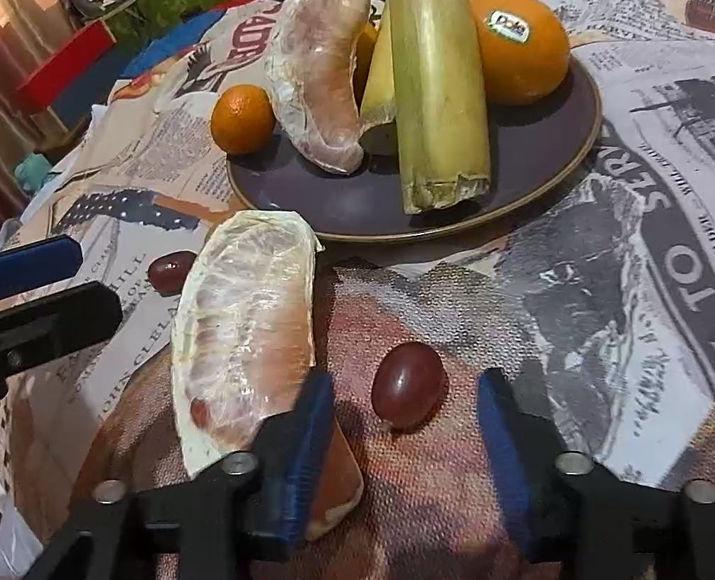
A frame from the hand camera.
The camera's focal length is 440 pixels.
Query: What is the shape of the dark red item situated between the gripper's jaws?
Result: It has a smooth, oval shape.
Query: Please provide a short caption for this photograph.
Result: A gripper is positioned above assorted fruit on a table covered with a newspaper-print cloth.
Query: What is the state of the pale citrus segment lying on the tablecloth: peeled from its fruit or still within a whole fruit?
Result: Separated from its fruit and peeled
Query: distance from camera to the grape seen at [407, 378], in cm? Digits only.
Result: 12.3
